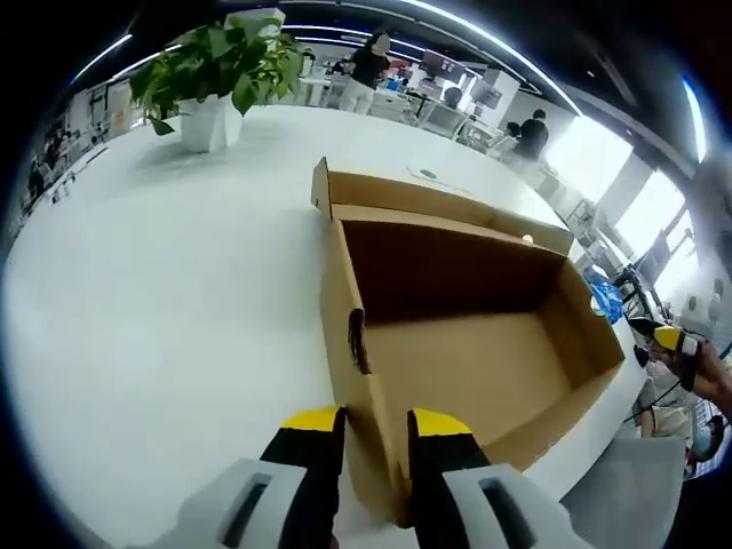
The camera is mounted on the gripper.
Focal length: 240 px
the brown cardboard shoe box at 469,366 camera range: 7.4 in
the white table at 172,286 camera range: 6.5 in
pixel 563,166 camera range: 115.7 in
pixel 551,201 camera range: 125.0 in
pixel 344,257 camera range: 4.7 in
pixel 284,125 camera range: 19.3 in
